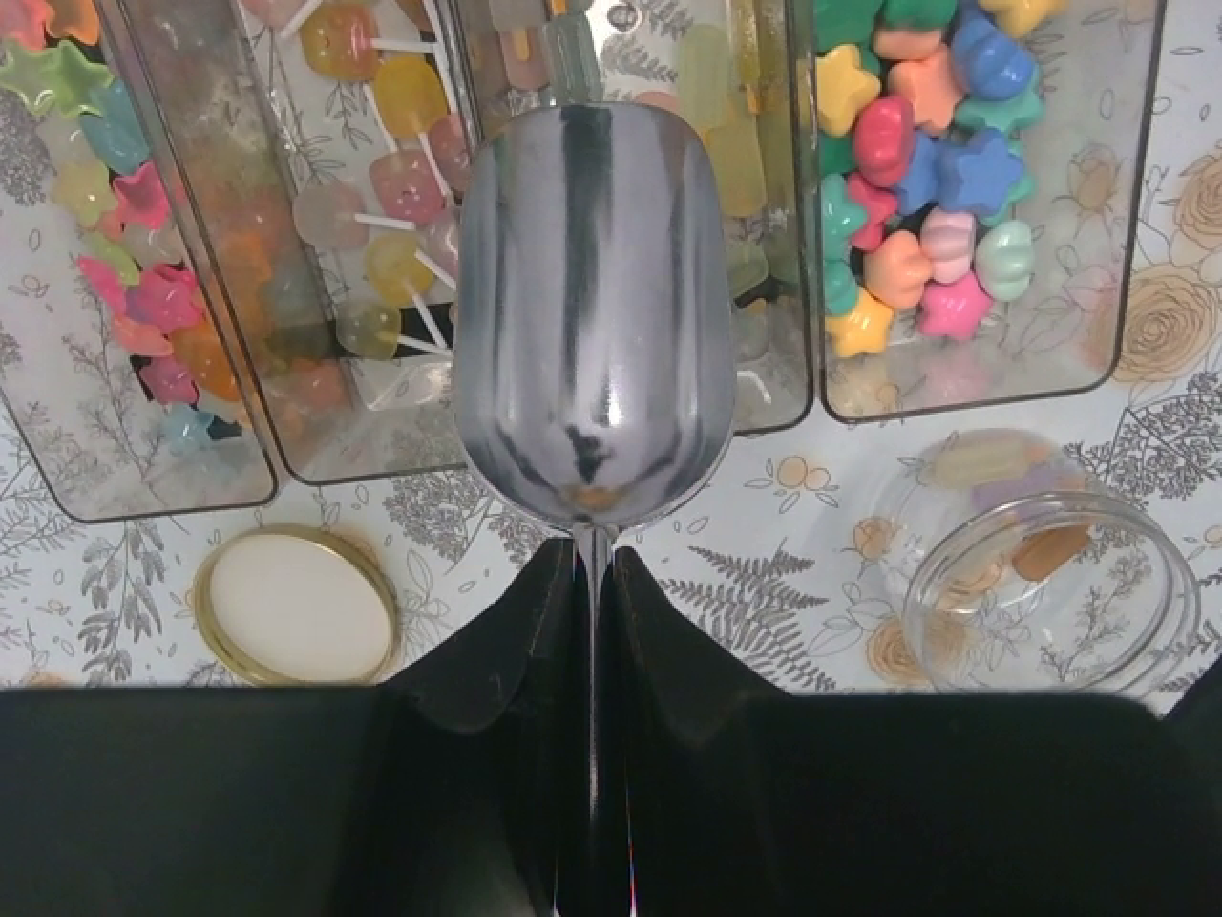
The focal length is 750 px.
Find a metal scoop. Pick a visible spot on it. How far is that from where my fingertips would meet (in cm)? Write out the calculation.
Where the fingertips would meet: pixel (589, 556), depth ≈ 14.9 cm
Metal scoop: pixel (596, 287), depth ≈ 11.6 cm
Forward = object depth − fingertip depth = 11.6 − 14.9 = -3.3 cm
Right of the fingertips ≈ 0.1 cm
Down from the fingertips ≈ -4.6 cm
Distance = √(forward² + right² + down²) = √((-3.3)² + 0.1² + (-4.6)²) = 5.7 cm
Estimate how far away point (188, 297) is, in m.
0.26
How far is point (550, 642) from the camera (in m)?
0.09
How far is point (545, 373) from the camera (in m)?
0.12
